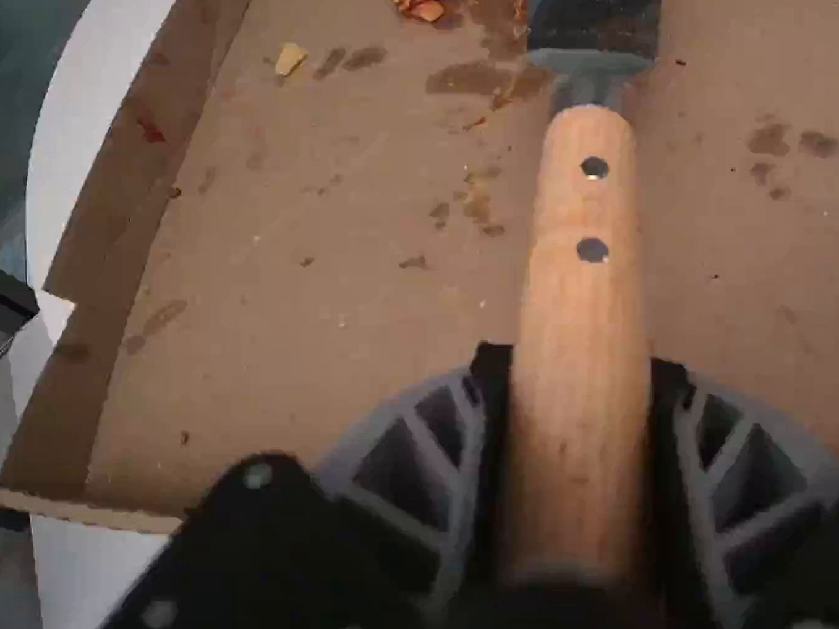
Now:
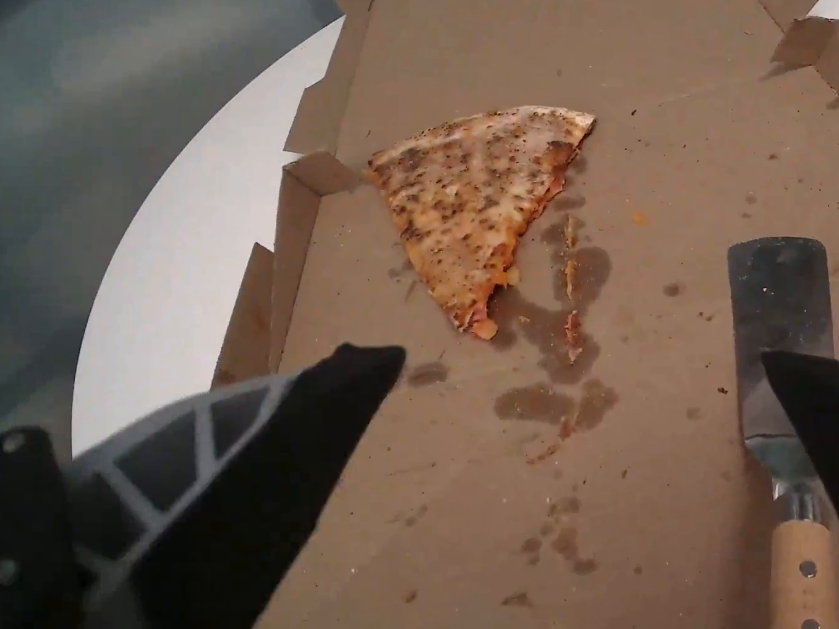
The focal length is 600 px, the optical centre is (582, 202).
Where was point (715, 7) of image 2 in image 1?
out of view
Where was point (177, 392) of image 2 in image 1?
hidden
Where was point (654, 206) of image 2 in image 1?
out of view
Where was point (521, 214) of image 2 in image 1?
out of view
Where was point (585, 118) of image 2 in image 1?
out of view
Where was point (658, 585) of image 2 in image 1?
hidden
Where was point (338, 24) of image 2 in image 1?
out of view
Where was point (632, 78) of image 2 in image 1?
out of view
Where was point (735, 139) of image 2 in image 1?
out of view
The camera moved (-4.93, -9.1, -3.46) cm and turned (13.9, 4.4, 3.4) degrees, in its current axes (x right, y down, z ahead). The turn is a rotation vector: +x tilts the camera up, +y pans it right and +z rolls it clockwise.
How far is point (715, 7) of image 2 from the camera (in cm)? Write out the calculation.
In image 1: out of view, so can't triangulate
Estimated depth ≈ 55.5 cm
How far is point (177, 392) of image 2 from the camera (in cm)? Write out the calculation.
In image 1: hidden, so can't triangulate
Estimated depth ≈ 36.9 cm
